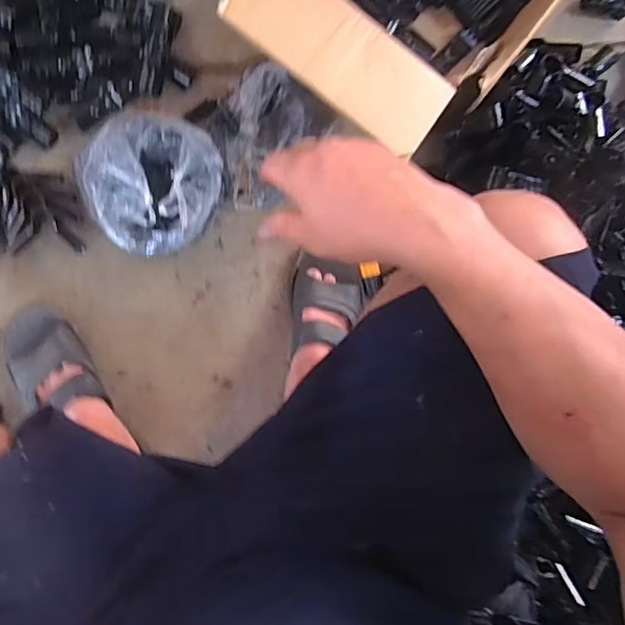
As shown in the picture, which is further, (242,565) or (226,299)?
(226,299)

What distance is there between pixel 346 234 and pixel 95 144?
51.0cm

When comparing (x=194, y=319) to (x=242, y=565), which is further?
(x=194, y=319)

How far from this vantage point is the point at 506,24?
786mm

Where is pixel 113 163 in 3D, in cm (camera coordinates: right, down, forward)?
(-27.5, -20.5, 69.2)

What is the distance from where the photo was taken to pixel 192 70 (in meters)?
0.77

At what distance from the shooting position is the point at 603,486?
1.099ft

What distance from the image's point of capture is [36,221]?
0.70 meters

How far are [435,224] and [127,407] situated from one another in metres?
0.58

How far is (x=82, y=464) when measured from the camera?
0.46 meters

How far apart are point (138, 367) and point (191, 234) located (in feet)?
0.69

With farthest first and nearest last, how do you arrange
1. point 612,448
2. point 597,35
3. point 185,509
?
point 597,35 > point 185,509 > point 612,448

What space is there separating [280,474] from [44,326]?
1.384 feet

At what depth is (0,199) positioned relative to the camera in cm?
69.2

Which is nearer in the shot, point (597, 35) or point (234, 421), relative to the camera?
point (234, 421)

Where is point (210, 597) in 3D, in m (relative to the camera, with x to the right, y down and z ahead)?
(-0.076, 0.209, 0.392)

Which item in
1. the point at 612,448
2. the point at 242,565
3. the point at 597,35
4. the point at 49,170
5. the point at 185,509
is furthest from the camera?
the point at 597,35

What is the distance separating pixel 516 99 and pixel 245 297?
0.48 metres

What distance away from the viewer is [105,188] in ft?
2.28

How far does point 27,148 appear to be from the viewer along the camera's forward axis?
708mm

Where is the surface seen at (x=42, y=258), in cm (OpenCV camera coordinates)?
(-38.9, -7.7, 72.1)

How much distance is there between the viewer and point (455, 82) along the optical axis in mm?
725

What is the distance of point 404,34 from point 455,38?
0.07 meters
